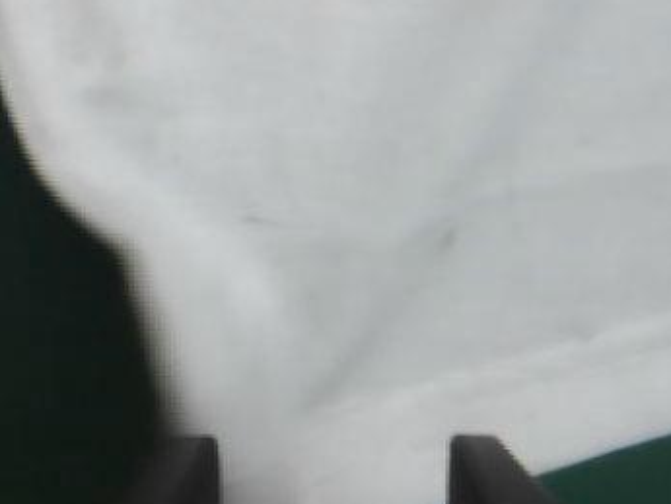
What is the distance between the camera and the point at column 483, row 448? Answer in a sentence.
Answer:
Its depth is about 11.2cm.
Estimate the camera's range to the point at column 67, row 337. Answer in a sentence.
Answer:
I'd say 14.5cm.
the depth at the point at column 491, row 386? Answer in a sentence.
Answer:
The depth is 17.4cm.
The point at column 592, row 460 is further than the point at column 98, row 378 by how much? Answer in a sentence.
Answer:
I'd say 3.0cm.
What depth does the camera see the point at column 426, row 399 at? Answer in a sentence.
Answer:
That's 16.9cm.
